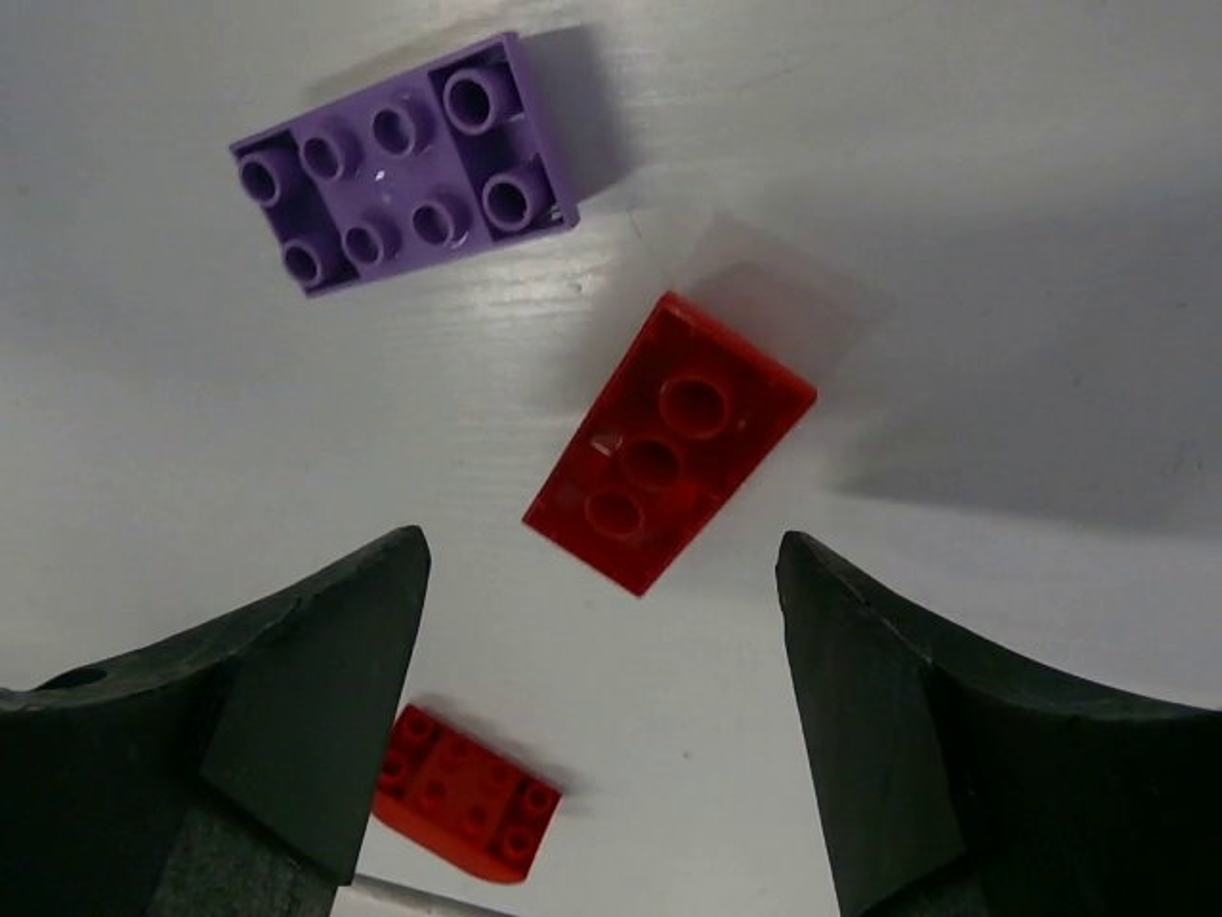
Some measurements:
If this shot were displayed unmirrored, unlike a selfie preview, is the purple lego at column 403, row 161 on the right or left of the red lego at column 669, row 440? left
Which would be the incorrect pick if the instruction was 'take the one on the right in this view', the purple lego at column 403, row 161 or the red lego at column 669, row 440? the purple lego
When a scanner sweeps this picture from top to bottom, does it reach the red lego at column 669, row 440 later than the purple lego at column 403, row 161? yes
